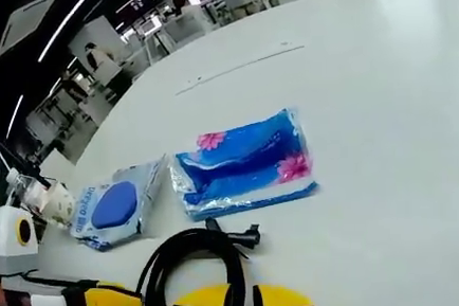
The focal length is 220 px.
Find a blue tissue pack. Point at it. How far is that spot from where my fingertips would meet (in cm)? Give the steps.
Where the fingertips would meet: pixel (255, 269), depth ≈ 12.8 cm
Blue tissue pack: pixel (242, 166), depth ≈ 21.0 cm
Ahead = object depth − fingertip depth = 21.0 − 12.8 = 8.2 cm
Right of the fingertips ≈ -0.6 cm
Down from the fingertips ≈ -6.6 cm
Distance = √(ahead² + right² + down²) = √(8.2² + (-0.6)² + (-6.6)²) = 10.5 cm
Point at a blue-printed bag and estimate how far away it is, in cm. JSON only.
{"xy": [112, 209], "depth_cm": 28.2}
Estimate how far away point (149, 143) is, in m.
0.378
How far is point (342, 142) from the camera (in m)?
0.189
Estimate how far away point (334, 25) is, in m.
0.364
